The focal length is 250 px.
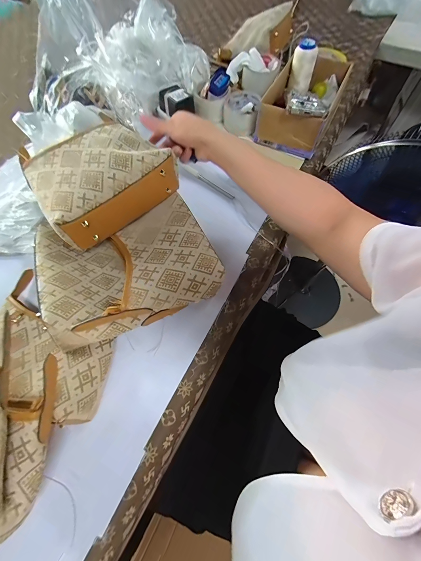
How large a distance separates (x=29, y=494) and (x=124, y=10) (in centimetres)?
88.2

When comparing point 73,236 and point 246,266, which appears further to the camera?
point 246,266

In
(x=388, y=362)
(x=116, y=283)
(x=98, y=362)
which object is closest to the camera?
(x=388, y=362)

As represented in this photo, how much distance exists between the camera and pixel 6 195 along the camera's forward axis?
414 mm

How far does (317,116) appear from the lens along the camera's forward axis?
46.2cm

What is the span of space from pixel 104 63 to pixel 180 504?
3.340 feet

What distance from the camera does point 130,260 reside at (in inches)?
14.32

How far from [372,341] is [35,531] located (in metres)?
0.446

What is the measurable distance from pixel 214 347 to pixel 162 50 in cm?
68.3

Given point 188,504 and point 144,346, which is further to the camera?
point 188,504

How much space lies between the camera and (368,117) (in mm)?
1671

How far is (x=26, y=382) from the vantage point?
0.308 m

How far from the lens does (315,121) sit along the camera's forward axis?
469mm

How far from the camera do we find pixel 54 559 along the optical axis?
29.4 cm

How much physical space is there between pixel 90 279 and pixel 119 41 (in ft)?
2.046

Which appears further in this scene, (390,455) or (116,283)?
(116,283)

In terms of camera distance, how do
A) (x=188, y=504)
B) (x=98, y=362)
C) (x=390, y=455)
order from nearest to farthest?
(x=390, y=455) → (x=98, y=362) → (x=188, y=504)

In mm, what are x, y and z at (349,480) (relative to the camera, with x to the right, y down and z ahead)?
(102, 147, 182)

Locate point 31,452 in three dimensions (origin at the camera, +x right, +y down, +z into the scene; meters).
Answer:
(-0.189, 0.182, 0.262)

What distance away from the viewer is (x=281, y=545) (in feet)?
0.643

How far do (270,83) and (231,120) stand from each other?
12.9cm

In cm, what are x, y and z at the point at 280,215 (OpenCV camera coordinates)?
(11.0, -10.3, 38.9)

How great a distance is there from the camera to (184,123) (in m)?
0.370
